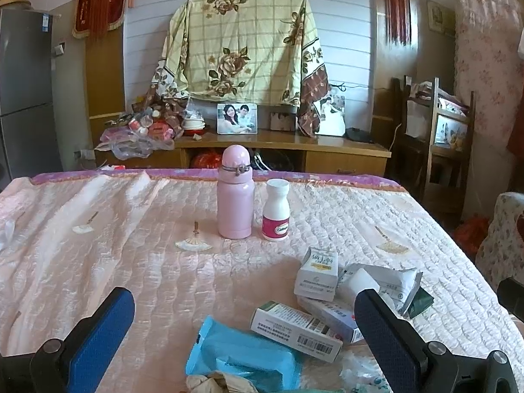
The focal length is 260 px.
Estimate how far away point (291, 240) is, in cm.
48.8
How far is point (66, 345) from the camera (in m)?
0.062
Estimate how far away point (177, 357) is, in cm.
26.8
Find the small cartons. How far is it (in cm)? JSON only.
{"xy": [297, 330], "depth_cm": 25.7}
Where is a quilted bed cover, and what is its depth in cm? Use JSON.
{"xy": [77, 240], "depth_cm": 46.9}
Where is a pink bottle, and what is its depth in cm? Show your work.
Pixel: (234, 193)
Edges: (235, 144), (235, 239)
Size in pixels = 239 - 144 = 95 px
Actual size ≈ 17.1 cm
Distance = focal length · actual size / size in pixels = 260 · 17.1 / 95 = 46.8 cm
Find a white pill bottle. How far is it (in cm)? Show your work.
Pixel: (276, 211)
Edges: (274, 240), (277, 179)
Size in pixels = √((277 - 274)² + (240 - 179)²) = 61 px
Actual size ≈ 11.1 cm
Distance = focal length · actual size / size in pixels = 260 · 11.1 / 61 = 47.3 cm
